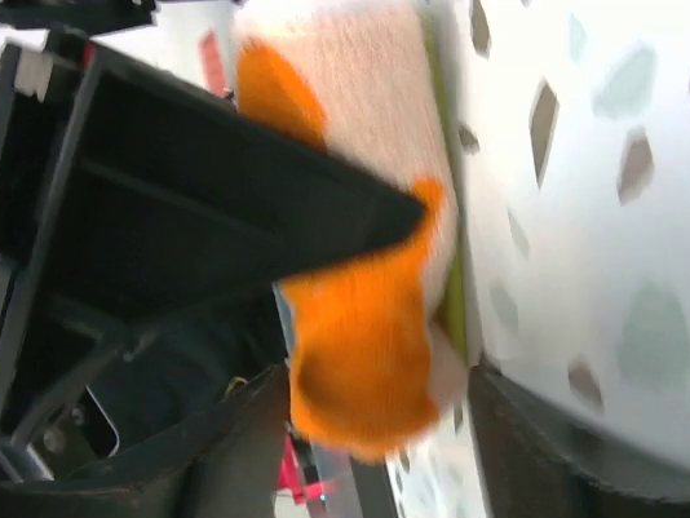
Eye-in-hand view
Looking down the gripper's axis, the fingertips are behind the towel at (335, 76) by 0.03 m.
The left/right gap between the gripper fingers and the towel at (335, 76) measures 0.01 m to the left.
